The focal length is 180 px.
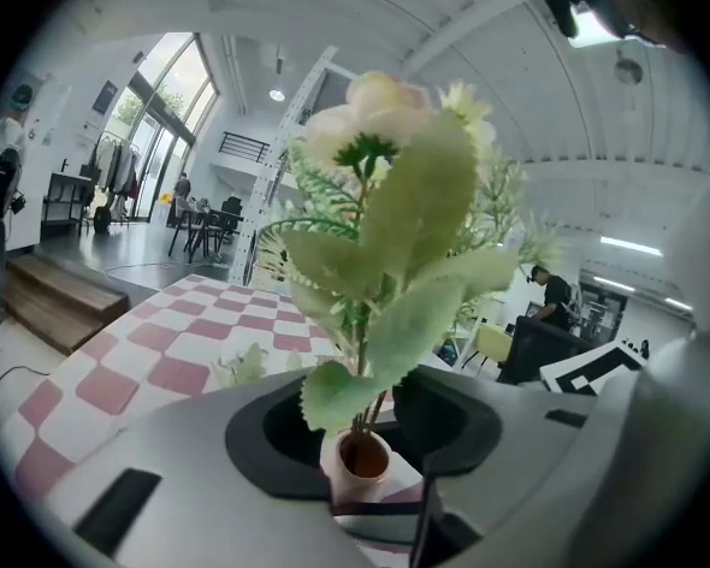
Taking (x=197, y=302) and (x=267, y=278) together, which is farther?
(x=267, y=278)

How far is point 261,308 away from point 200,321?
0.612 ft

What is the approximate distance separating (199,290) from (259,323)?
237 mm

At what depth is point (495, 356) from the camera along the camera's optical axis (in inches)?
68.44

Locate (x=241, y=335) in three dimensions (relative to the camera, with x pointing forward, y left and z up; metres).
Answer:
(0.345, 0.241, -0.109)

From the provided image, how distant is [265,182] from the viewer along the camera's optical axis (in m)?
0.631

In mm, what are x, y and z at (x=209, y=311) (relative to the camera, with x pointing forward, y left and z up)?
(376, 354, -68)

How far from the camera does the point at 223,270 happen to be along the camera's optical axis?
205.2 cm

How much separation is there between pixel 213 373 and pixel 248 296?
354 mm

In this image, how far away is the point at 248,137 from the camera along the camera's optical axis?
4.273m

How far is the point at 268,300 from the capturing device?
0.573 m

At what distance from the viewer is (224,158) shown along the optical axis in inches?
167.99

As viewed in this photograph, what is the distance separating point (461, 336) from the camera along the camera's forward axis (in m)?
1.573

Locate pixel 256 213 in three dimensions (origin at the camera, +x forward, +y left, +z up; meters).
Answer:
(0.654, 0.397, 0.281)

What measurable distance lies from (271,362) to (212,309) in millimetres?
230

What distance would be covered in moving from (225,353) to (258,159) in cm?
663.8

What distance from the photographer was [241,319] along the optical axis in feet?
1.314

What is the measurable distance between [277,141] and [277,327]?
72.3 cm

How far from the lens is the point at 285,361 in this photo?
319 millimetres
